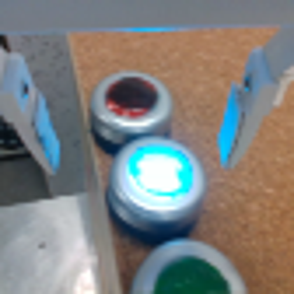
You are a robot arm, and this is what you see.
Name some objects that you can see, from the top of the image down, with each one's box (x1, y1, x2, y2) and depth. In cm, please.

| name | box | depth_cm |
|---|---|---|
| silver button with red top | [91, 70, 172, 144] | 28.5 |
| silver button with blue light | [108, 136, 206, 238] | 24.0 |
| silver metal plate | [0, 192, 94, 294] | 70.2 |
| silver button with green top | [130, 238, 248, 294] | 20.9 |

